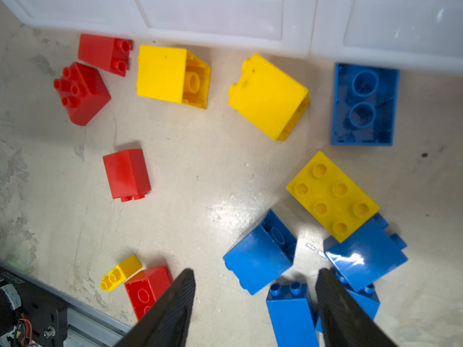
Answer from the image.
Between the blue lego seen at [366, 87] and the red lego seen at [80, 87], the one farther from the gripper's fingertips is the red lego.
For the blue lego seen at [366, 87] to get to the yellow lego seen at [267, 97], it must be dragged across the image to the left.
the depth move for the yellow lego seen at [267, 97] to reach the red lego seen at [80, 87], relative to the camera, is farther
